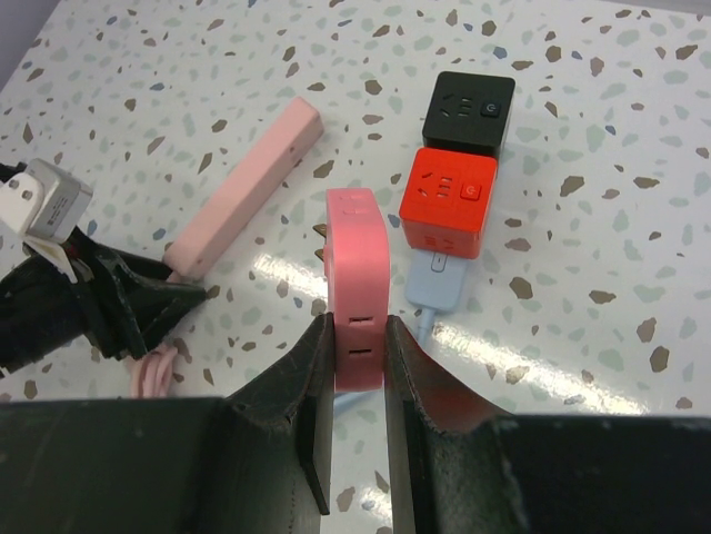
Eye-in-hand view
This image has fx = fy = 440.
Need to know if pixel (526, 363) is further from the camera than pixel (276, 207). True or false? false
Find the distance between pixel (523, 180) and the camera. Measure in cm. 39.0 centimetres
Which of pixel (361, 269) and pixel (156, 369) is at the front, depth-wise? pixel (361, 269)
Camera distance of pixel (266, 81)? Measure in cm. 48.2 centimetres
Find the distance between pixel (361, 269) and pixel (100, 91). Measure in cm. 56.9 centimetres
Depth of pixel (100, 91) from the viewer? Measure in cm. 53.4 centimetres
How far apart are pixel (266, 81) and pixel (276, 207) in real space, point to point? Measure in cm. 15.5 centimetres
